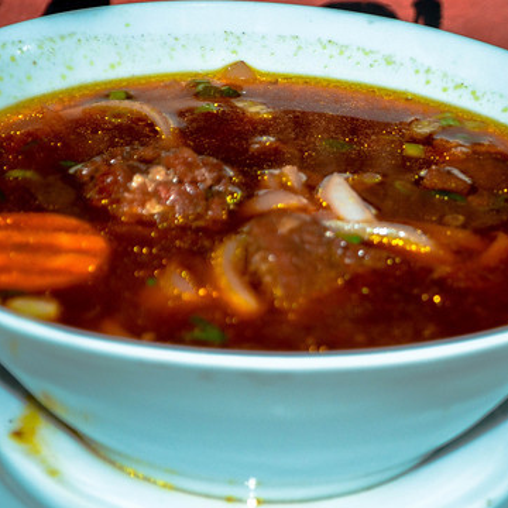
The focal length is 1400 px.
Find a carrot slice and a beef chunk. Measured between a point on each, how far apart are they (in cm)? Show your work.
Carrot slice: pixel (27, 251), depth ≈ 32.5 cm
Beef chunk: pixel (161, 185), depth ≈ 34.5 cm
Difference across the image ≈ 3.4 cm
Depth difference = 34.5 - 32.5 = 2.0 cm
Straight-line distance = √(difference across the image² + depth difference²) = √(3.4² + 2.0²) = 3.9 cm
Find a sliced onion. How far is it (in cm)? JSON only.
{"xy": [385, 234], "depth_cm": 34.1}
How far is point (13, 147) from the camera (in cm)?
36.8
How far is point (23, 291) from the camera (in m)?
0.311
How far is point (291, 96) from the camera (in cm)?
41.2
